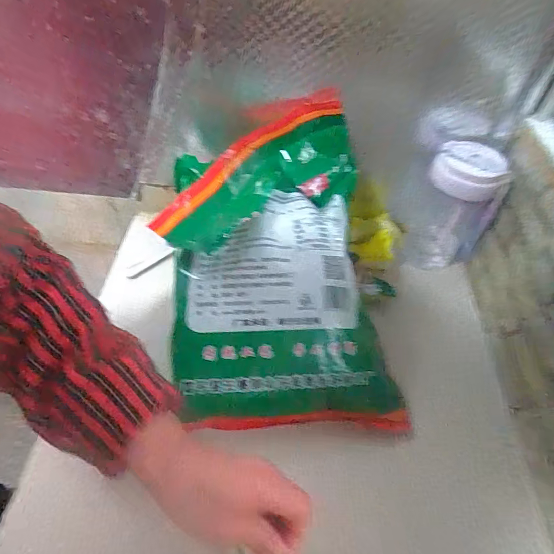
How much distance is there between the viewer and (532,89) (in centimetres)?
44.1

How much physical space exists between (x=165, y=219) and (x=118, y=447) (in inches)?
9.35

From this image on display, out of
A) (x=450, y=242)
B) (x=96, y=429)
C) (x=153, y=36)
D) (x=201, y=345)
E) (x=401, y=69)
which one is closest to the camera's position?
(x=96, y=429)

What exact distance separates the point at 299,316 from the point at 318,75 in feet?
1.081

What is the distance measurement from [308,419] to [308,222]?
216mm

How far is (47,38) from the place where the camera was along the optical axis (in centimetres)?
42.4

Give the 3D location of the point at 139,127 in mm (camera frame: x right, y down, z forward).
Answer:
(-185, -201, 508)

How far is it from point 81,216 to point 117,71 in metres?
0.265

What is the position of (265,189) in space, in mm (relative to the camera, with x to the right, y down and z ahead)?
(-14, -109, 472)

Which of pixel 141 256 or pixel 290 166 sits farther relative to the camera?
pixel 141 256

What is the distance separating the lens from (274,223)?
0.434 meters

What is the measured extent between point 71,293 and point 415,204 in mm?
483

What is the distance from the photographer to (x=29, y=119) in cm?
50.5

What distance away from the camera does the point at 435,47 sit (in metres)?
0.423

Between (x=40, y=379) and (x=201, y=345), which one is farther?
(x=201, y=345)

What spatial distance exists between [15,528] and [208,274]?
294mm

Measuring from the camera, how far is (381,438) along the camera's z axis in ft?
1.324

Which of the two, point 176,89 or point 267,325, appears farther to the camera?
point 176,89

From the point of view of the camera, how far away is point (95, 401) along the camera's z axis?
0.876 ft

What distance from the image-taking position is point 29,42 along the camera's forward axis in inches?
16.86

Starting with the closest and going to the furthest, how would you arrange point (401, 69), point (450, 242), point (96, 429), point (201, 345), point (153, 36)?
point (96, 429) < point (201, 345) < point (153, 36) < point (401, 69) < point (450, 242)

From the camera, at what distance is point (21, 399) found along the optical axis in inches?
10.95

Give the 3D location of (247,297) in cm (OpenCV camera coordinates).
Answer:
(-3.1, 2.2, 39.6)
